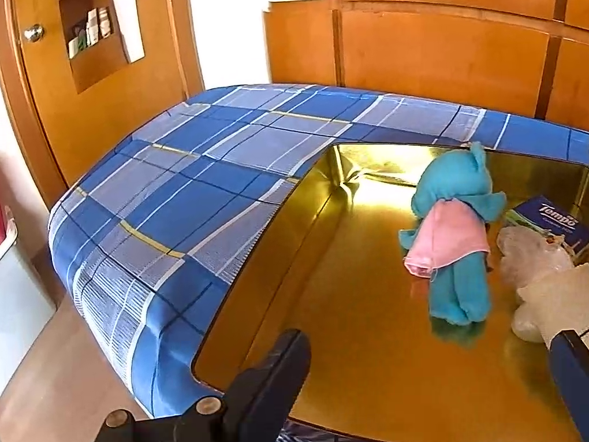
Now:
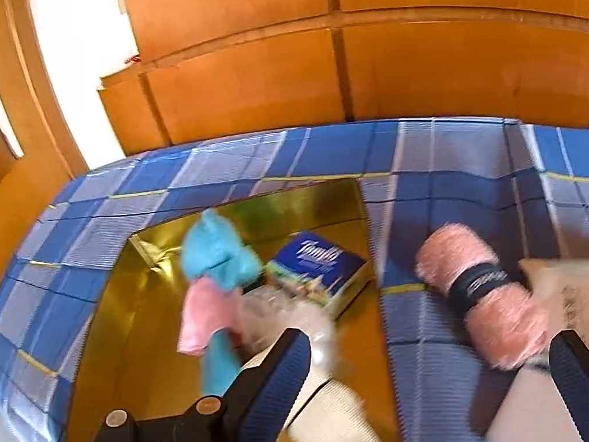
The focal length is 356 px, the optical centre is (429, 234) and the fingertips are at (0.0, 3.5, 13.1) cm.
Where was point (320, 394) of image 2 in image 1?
out of view
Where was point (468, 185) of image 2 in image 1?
out of view
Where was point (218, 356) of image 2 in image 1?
[476, 274]
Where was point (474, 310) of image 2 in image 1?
out of view
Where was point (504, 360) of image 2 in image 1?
out of view
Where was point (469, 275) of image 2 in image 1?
out of view
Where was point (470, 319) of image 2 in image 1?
out of view
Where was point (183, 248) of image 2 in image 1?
[431, 169]
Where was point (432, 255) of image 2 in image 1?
out of view
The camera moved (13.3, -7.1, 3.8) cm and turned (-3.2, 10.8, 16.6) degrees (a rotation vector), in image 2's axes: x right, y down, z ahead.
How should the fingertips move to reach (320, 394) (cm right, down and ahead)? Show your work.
Same point in image 1: out of view, so can't triangulate
Depth: about 16.6 cm
Right of the camera: about -5.7 cm
Down from the camera: about 8.3 cm
Offset = (right, down, depth) - fingertips = (-5.7, 8.3, 16.6) - (0.0, 3.5, 13.1) = (-5.7, 4.8, 3.5) cm
Between the fingers? no
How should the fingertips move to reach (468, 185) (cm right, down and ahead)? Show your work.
Same point in image 1: out of view, so can't triangulate
Depth: about 37.4 cm
Right of the camera = (x - centre x) * depth / focal length = (468 - 429) * 37.4 / 356 = 4.1 cm
Down from the camera = (y - centre y) * depth / focal length = (185 - 234) * 37.4 / 356 = -5.1 cm
Offset = (right, down, depth) - fingertips = (4.1, -5.1, 37.4) - (0.0, 3.5, 13.1) = (4.1, -8.6, 24.3) cm
Between the fingers? no
